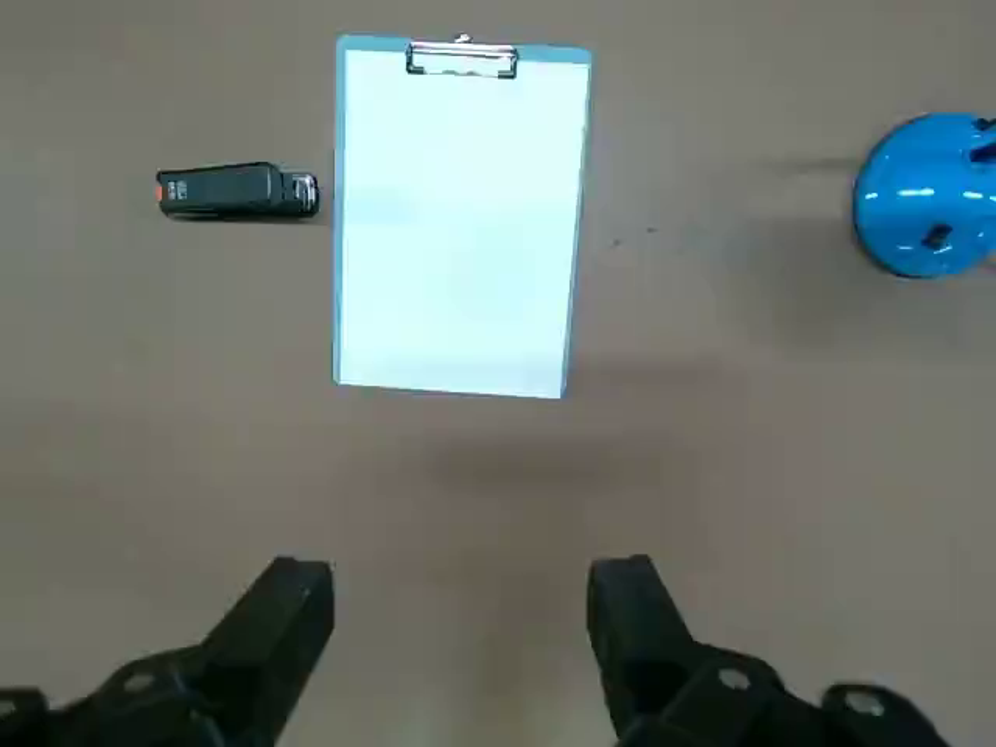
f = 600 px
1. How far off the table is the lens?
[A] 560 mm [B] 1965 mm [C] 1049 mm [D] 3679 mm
A
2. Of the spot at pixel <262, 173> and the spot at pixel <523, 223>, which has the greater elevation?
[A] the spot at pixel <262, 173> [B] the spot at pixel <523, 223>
A
